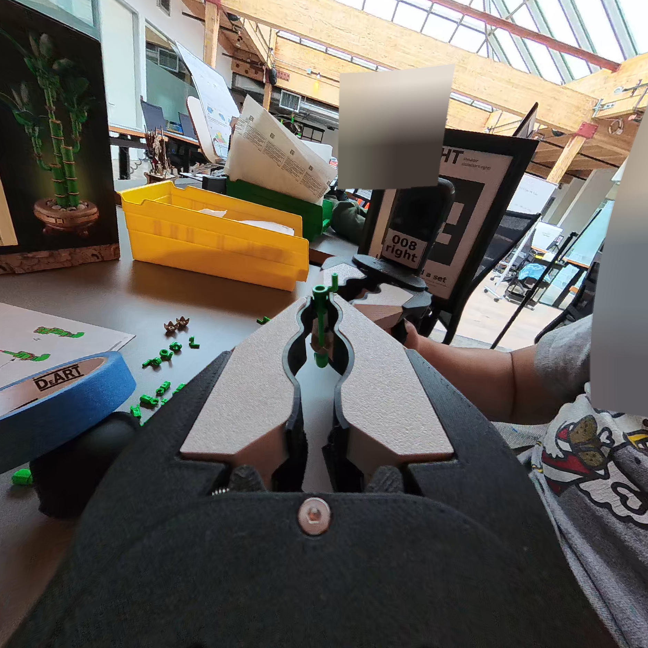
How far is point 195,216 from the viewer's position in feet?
1.37

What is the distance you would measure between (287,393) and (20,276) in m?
0.44

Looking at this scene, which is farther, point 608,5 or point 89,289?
point 608,5

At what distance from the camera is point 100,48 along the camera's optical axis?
1.042ft

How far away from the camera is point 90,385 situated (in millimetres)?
159

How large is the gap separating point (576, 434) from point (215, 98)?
1594 mm

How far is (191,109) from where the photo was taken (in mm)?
1052

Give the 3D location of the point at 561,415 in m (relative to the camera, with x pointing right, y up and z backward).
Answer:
(0.227, -0.086, -0.266)

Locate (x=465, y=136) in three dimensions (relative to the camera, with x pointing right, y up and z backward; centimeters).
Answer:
(24.1, 31.9, -46.8)

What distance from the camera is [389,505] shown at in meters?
0.05

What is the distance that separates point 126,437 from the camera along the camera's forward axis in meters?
0.17

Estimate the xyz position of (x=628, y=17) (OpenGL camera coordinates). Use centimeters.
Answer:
(447.2, 451.1, -405.8)

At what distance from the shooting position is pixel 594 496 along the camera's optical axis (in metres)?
0.20

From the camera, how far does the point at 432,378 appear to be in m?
0.08

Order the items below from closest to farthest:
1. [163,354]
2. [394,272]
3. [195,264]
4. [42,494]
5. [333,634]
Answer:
[333,634]
[42,494]
[394,272]
[163,354]
[195,264]

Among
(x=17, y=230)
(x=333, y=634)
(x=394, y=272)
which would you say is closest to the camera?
(x=333, y=634)

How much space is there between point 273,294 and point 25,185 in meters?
0.32

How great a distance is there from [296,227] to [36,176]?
0.42 m

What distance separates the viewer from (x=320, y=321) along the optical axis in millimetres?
148

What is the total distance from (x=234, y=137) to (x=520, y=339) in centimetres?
317.9

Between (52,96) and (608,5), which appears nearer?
(52,96)

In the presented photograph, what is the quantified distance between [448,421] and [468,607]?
0.120 feet

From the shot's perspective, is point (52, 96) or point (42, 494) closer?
point (42, 494)
